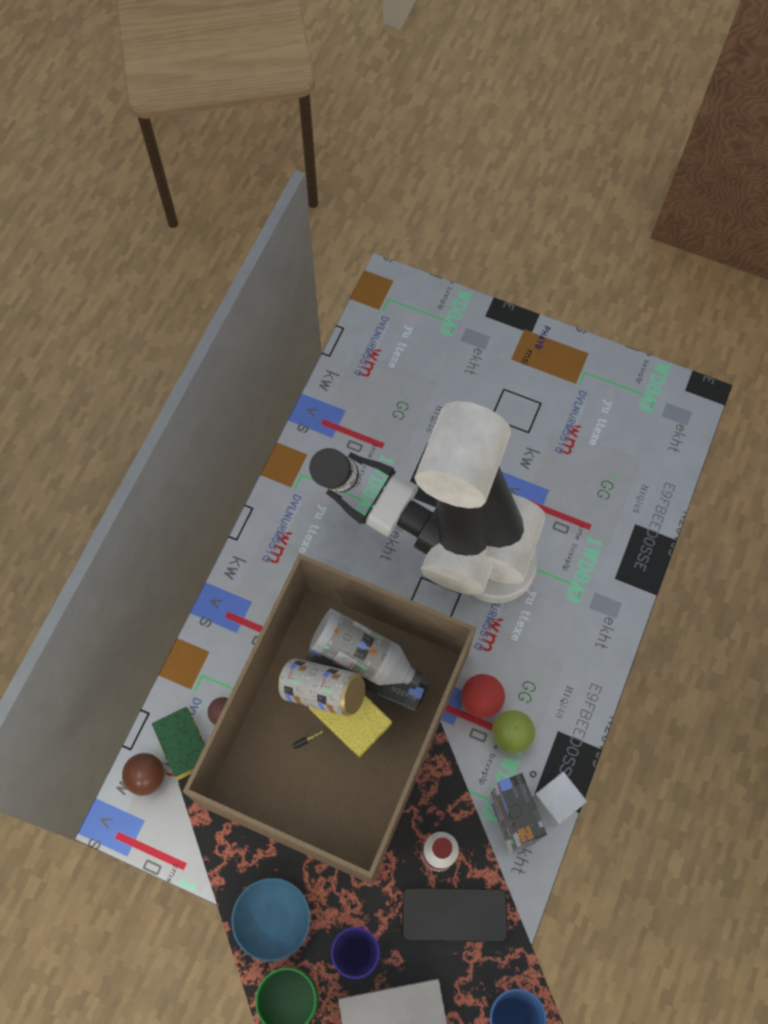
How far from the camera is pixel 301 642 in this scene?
6.303ft

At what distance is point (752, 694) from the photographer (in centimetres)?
262.6

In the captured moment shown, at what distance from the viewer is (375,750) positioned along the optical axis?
185.7cm

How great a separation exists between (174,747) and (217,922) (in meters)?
0.795

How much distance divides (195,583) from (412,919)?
3.054ft

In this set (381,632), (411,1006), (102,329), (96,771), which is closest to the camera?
(411,1006)

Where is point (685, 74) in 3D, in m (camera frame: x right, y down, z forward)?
(0.859, -1.247, 3.271)

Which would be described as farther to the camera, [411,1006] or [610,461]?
[610,461]

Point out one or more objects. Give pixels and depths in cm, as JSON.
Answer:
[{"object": "bottle", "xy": [440, 851], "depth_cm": 169.5}, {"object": "box", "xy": [516, 813], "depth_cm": 166.3}]

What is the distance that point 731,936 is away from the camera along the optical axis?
2438 mm

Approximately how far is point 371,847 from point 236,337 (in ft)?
3.003

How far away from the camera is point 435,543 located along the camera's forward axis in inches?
70.69

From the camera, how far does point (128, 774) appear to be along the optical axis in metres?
1.784

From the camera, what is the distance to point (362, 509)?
2.011 m

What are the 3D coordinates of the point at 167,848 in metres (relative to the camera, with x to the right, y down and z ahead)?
(-0.340, 0.529, 1.803)

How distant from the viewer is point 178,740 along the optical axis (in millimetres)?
1828

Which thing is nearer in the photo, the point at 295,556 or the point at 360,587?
the point at 360,587

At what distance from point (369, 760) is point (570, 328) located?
88.2 cm
